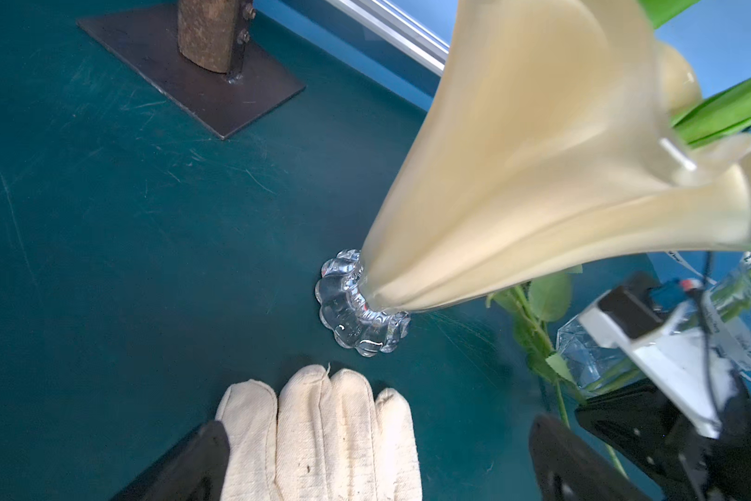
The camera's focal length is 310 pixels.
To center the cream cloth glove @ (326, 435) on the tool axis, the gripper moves 3 cm left and 10 cm down.
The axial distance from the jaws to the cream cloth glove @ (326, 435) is 6 cm.
